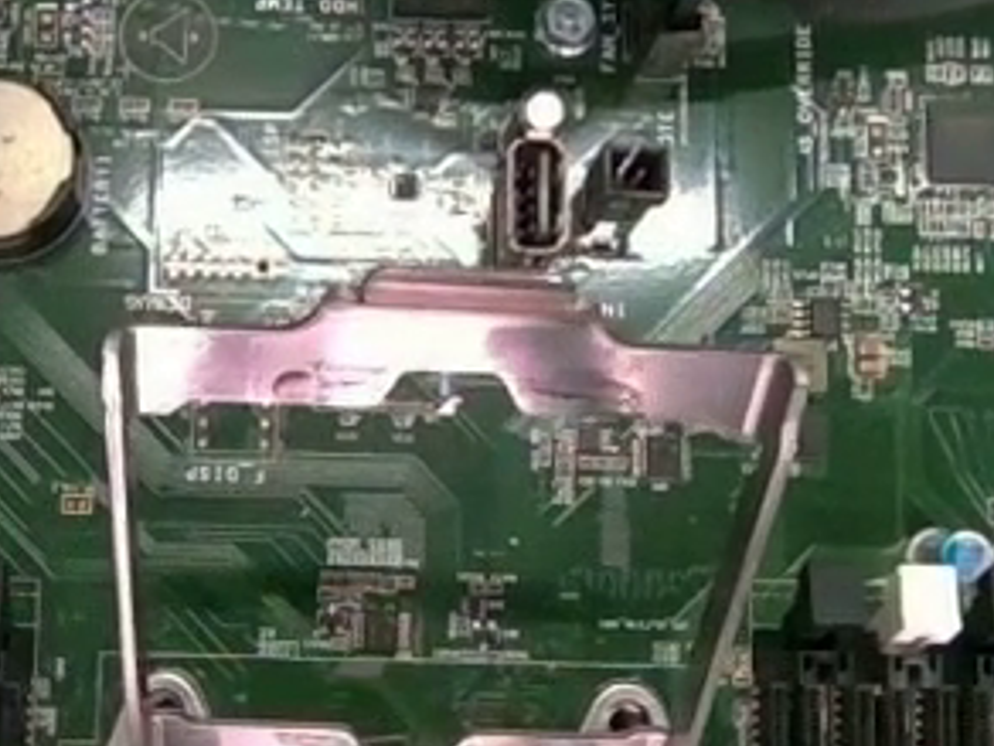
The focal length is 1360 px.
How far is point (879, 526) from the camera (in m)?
0.17
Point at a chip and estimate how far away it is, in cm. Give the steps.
Location: (965, 131)
Opposite edges: (970, 100), (970, 185)
Size in pixels = 185 - 100 = 85 px
True size ≈ 1.1 cm
Distance = focal length · true size / size in pixels = 1360 · 1.1 / 85 = 17.6 cm
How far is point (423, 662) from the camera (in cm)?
16.4
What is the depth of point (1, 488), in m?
0.17
